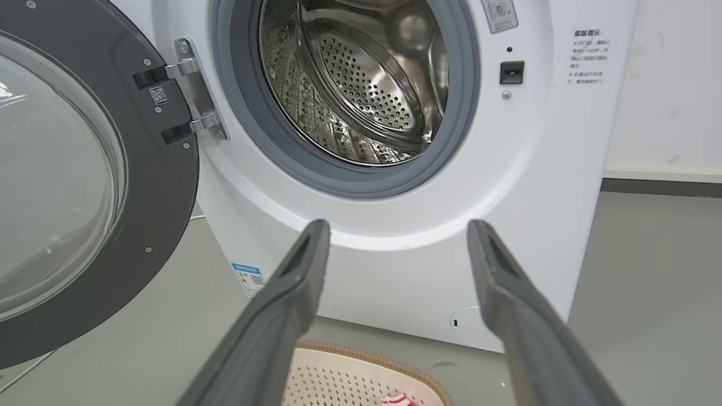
Work out how far point (x=230, y=74) is from the camera's viewpoint.
1) 0.485 m
2) 0.246 m
3) 0.955 m
1
Which is the more faraway one, point (x=692, y=391) or point (x=645, y=57)?
1) point (x=645, y=57)
2) point (x=692, y=391)
1
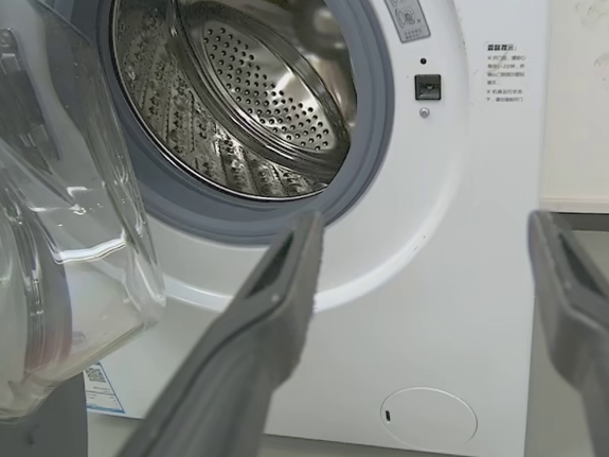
Work out how far point (x=386, y=217) is from the camera's viewpoint.
1) 0.511 m
2) 0.771 m
3) 0.225 m
4) 0.339 m
1
Which is the more faraway one, point (x=560, y=437) or point (x=513, y=213)?
1) point (x=513, y=213)
2) point (x=560, y=437)
2
